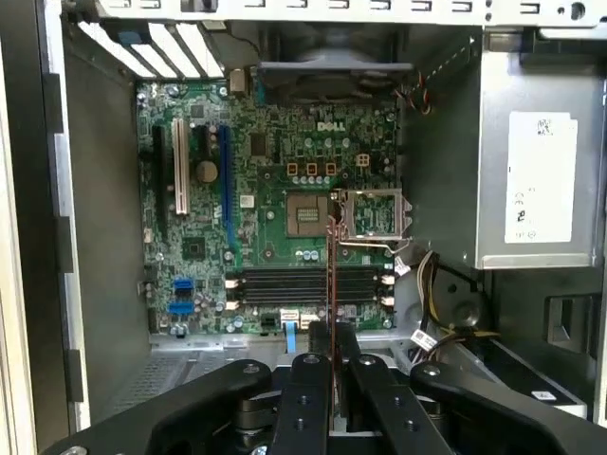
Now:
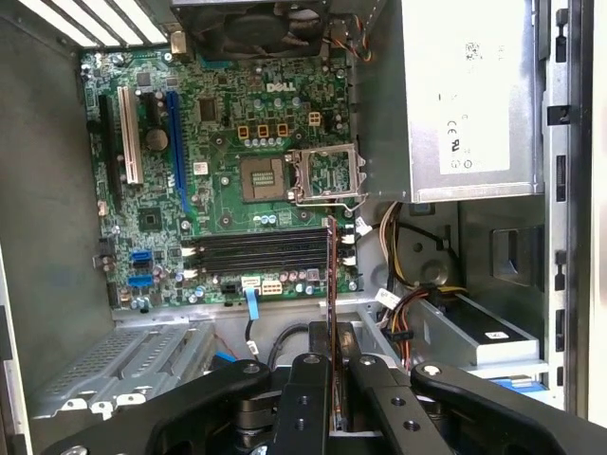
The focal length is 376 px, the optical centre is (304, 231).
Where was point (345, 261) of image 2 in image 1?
[384, 300]
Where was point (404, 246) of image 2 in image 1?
[439, 287]
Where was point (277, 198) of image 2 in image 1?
[320, 235]
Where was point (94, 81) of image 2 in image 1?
[148, 111]
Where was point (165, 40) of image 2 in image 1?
[222, 75]
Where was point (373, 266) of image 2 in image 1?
[407, 305]
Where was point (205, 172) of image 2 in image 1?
[251, 205]
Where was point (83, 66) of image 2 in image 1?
[139, 96]
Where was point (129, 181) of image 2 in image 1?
[178, 211]
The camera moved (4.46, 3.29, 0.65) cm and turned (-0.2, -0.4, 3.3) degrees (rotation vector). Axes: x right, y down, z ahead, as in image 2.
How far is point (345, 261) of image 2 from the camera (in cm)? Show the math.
Same point in image 1: (384, 300)
Lens distortion: small
Without the rotation = (384, 300) rotated by (0.2, 0.4, -3.3) degrees = (391, 294)
Disparity in x = 391 - 345 = 46 px
Pixels from centre = 391 - 304 = 87 px
Depth = (focal length × move right - pixels from centre × move ahead) / disparity = (376 × 4.46 - 87 × 0.65) / 46 = (1676.96 - 56.55) / 46 = 1620.41 / 46 = 35.2 cm
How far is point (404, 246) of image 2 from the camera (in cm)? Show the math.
Same point in image 1: (439, 287)
Lens distortion: small
Without the rotation = (439, 287) rotated by (0.2, 0.4, -3.3) degrees = (445, 278)
Disparity in x = 445 - 404 = 41 px
Pixels from centre = 445 - 304 = 141 px
Depth = (focal length × move right - pixels from centre × move ahead) / disparity = (376 × 4.46 - 141 × 0.65) / 41 = (1676.96 - 91.65) / 41 = 1585.31 / 41 = 38.7 cm
